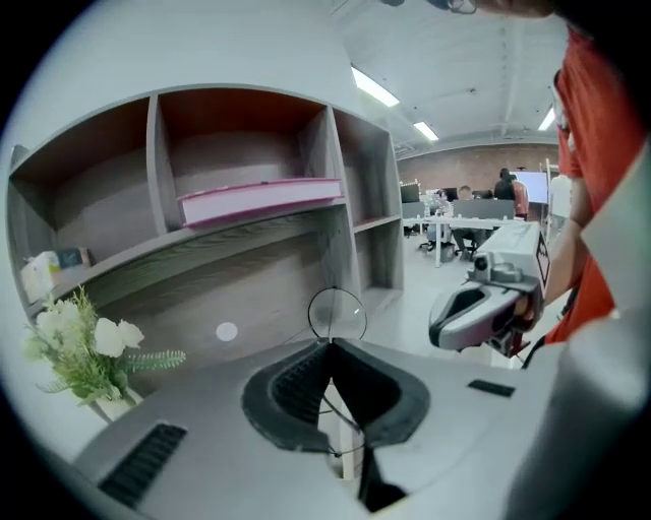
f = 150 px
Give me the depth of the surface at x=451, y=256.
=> About 2.223 m
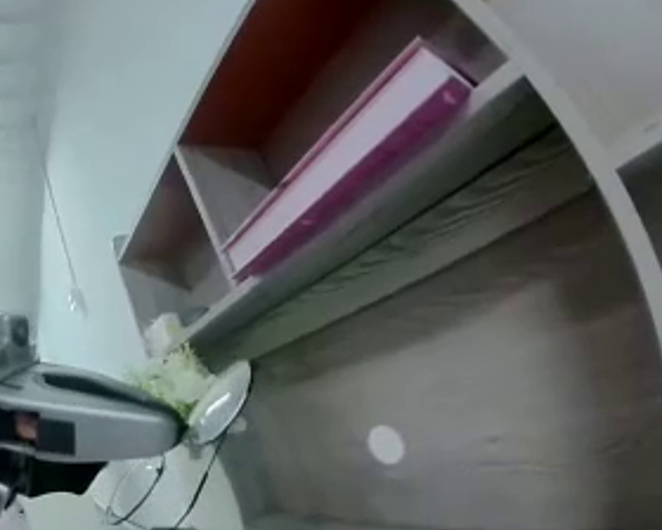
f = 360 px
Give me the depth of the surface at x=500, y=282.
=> About 0.350 m
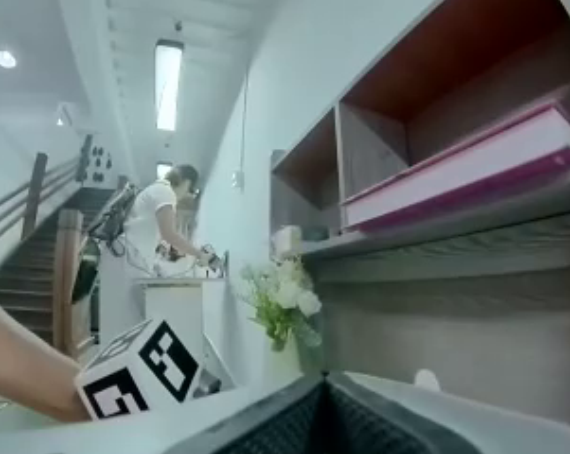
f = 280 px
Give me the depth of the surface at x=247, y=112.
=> About 1.761 m
